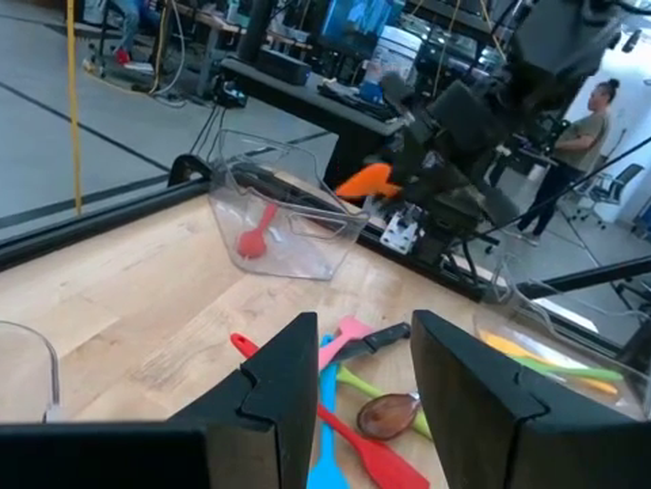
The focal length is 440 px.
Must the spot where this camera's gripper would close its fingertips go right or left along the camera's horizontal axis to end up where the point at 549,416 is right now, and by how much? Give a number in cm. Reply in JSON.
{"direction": "right", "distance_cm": 2.1}

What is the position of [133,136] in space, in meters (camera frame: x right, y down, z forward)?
(-1.411, -0.791, 3.205)

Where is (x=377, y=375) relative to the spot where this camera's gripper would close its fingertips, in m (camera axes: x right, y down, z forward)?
(0.046, 0.119, 0.355)

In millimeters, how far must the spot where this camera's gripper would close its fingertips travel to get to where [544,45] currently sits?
307

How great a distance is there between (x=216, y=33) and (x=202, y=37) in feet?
0.808

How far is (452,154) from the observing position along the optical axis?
393 mm

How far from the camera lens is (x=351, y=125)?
1051 mm

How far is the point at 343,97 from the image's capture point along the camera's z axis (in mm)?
1124

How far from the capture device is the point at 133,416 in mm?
319

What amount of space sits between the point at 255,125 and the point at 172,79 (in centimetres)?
149.4

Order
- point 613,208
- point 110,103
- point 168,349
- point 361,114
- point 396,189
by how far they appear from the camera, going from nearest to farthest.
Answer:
1. point 168,349
2. point 396,189
3. point 361,114
4. point 110,103
5. point 613,208

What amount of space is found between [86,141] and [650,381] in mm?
3130

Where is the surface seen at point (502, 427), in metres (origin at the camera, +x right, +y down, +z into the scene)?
(0.026, 0.026, 0.063)

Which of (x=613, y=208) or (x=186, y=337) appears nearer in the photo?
(x=186, y=337)

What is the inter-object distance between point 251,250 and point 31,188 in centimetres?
208.0

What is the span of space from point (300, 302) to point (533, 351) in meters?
0.359

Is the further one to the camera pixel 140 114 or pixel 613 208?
pixel 613 208

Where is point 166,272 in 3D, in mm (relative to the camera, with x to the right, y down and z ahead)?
(-177, 31, 485)

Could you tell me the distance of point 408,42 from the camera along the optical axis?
1116 millimetres

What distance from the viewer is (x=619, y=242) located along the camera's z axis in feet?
15.831

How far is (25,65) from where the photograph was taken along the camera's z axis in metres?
3.690

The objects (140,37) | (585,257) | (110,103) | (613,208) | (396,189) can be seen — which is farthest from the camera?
(613,208)

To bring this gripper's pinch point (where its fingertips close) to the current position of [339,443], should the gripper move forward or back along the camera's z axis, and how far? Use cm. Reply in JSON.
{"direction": "forward", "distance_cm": 25.6}

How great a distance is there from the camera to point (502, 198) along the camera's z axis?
0.392 metres

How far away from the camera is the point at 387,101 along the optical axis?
420 millimetres

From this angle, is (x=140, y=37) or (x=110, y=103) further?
(x=140, y=37)

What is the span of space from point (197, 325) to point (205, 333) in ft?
0.042
